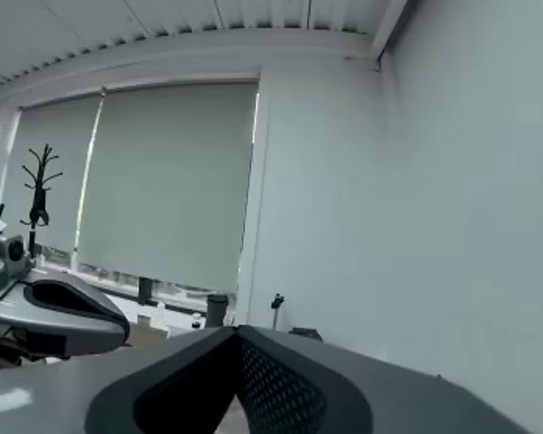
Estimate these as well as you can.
[request] Tell me the distance between the camera and the surface at (x=142, y=160). Tell me briefly.
[reply] Close to 2.01 metres.
[request] Depth to the surface at (x=359, y=102), please. Tell me briefly.
[reply] Roughly 1.85 metres.
[request] camera to the surface at (x=395, y=71) distance pls
Tell me briefly.
[reply] I'd estimate 1.72 metres.
[request] Let me know the depth of the surface at (x=208, y=166). Tell me briefly.
[reply] The surface at (x=208, y=166) sits about 1.97 metres away.
[request] Along the viewing direction, how far away is the surface at (x=284, y=272)? Tell me briefly.
[reply] Looks like 1.78 metres.
[request] the depth at the surface at (x=105, y=17)? Tell me briefly.
[reply] 1.48 metres, roughly.
[request] How far into the scene is the surface at (x=200, y=295), counting from the camera? Tell me briefly.
[reply] Depth: 2.02 metres.
